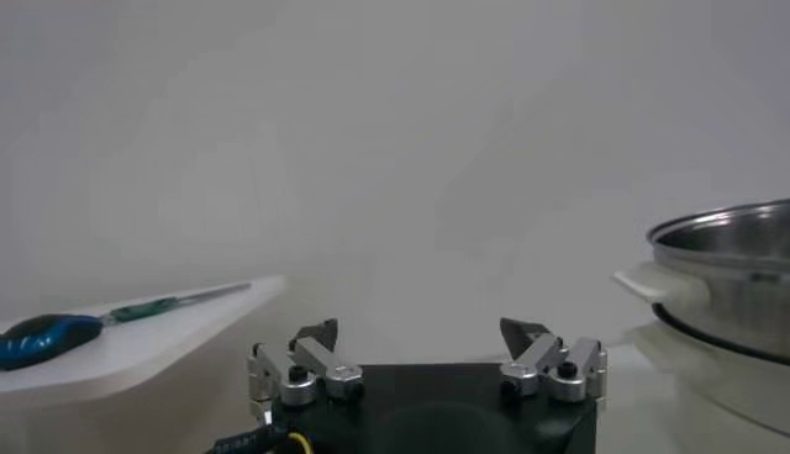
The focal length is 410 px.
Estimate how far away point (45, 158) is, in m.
0.66
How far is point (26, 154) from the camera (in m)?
0.66
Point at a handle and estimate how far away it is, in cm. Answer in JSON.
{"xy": [670, 288], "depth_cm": 31.5}
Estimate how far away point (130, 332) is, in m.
0.42
